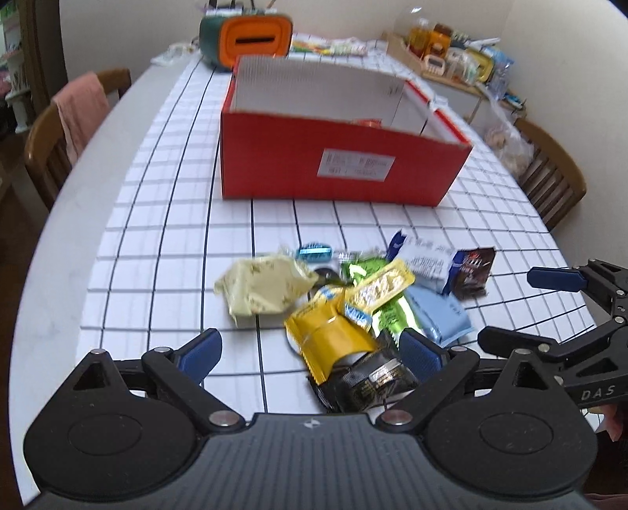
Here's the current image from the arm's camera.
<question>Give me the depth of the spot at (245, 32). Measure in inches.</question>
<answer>Estimated at 19.0 in.</answer>
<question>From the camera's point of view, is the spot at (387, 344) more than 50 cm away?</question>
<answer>no</answer>
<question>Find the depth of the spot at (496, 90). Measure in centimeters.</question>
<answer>The camera is 80.6 cm from the spot at (496, 90).</answer>
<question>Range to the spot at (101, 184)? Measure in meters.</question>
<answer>Close to 0.298 m.</answer>
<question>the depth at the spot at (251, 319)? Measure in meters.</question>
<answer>0.238 m or so.</answer>
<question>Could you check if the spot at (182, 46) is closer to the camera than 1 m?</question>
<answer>yes</answer>
